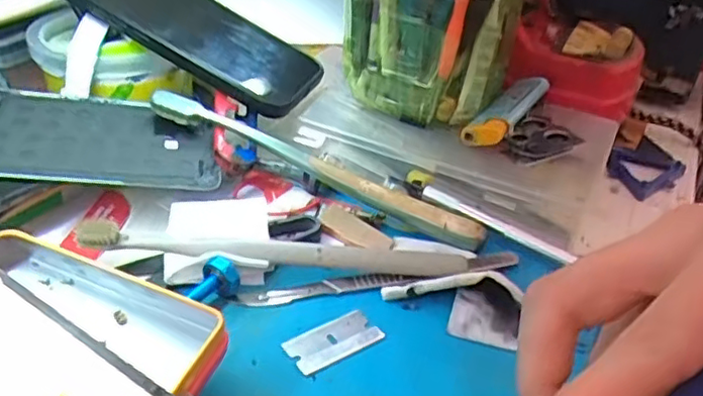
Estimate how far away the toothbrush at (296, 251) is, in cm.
28.3
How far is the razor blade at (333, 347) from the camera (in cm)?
25.7
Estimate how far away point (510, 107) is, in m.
0.354
